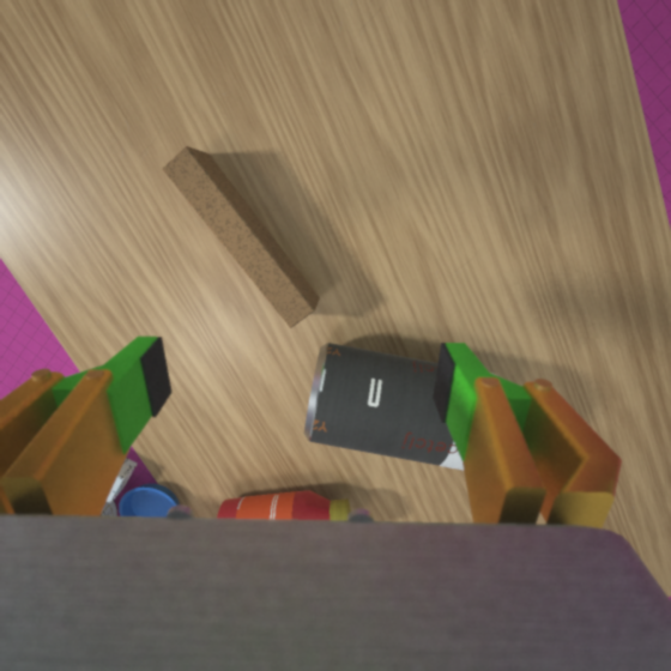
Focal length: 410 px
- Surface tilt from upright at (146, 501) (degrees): 90°
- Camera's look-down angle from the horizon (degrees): 72°
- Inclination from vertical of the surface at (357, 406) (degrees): 72°
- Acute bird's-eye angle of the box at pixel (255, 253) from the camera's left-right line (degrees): 53°
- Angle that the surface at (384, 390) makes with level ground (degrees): 40°
